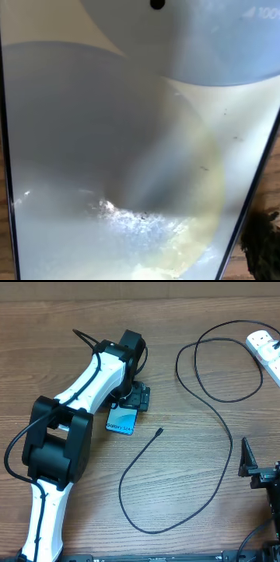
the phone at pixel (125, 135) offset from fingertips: 1 centimetre right, 4 centimetres up and 0 centimetres back.
